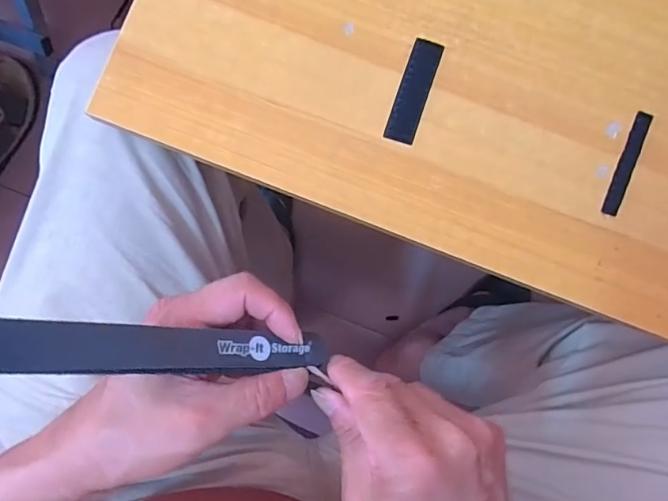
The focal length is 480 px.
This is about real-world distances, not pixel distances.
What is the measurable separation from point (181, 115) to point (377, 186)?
13.2 cm

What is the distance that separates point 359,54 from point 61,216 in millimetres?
227

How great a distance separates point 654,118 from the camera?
1.002 ft

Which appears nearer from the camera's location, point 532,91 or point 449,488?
point 449,488

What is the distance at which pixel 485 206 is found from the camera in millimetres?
301

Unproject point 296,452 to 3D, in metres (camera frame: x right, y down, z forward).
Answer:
(-0.030, 0.160, 0.377)

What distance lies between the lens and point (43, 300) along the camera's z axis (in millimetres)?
320

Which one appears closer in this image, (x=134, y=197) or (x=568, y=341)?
(x=134, y=197)

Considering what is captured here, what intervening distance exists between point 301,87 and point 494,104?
0.407 feet

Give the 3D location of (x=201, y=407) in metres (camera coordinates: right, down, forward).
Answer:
(-0.062, 0.074, 0.224)

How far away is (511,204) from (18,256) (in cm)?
33.3

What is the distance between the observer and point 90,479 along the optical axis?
0.748 ft

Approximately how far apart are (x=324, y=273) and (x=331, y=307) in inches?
2.36

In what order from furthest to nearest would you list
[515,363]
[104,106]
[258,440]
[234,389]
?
[515,363] > [258,440] > [104,106] > [234,389]

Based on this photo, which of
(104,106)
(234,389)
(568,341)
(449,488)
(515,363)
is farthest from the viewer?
(515,363)

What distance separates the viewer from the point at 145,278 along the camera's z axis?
335 mm

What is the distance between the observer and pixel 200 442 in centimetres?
22.0

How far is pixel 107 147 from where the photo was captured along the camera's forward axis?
319 mm

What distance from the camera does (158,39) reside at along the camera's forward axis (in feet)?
1.000

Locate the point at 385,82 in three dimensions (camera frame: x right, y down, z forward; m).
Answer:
(0.033, -0.108, 0.306)

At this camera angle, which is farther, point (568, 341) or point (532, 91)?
point (568, 341)

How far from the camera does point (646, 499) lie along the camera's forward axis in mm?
333

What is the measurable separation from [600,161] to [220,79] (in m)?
0.249
